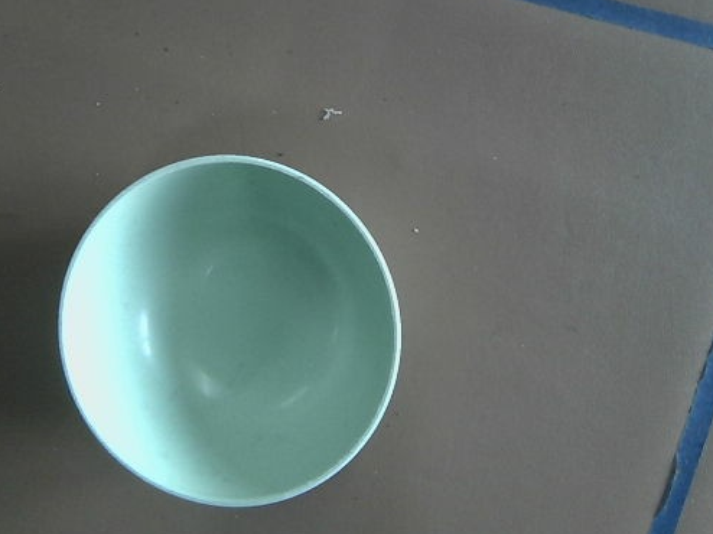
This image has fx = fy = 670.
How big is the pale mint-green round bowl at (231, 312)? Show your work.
Actual size ≈ 13.5 cm
Edges: (229, 156), (229, 505)
Size in pixels = 505 − 156 = 349 px
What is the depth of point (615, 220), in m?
0.292
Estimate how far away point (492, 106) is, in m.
0.299
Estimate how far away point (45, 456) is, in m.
0.324
